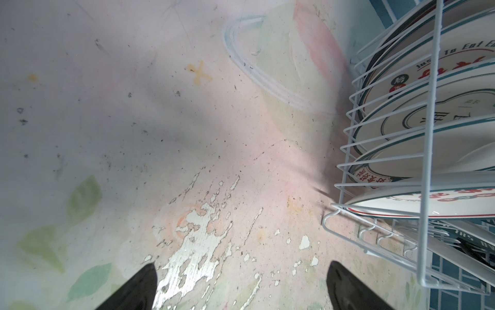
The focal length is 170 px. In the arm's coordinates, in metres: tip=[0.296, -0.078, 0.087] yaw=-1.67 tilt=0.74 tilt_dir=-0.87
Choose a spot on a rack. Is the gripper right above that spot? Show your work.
Rack: at (325, 218)
Where the gripper would land: (192, 230)
Offset right in the image: about 0.200 m
Offset up in the image: about -0.013 m (as if seen from straight overhead; perspective puts the point's pixel above the landing spot)
Image right, in the arm's axes = (cos(yaw), sin(yaw)) = (cos(-1.67), sin(-1.67)) = (-0.099, -0.995)
Image up, in the arm's axes = (-sin(yaw), cos(yaw)) = (0.995, -0.099)
Move = offset right * image right + offset up * image up = 0.200 * (-0.099, -0.995) + (-0.013) * (0.995, -0.099) = (-0.033, -0.198) m
New position = tip + move = (0.296, -0.078) + (-0.033, -0.198) = (0.263, -0.276) m
Distance to move = sqrt((-0.033)^2 + (-0.198)^2) = 0.201 m
Lined up (within 0.02 m)? 0.201 >= 0.02, so no
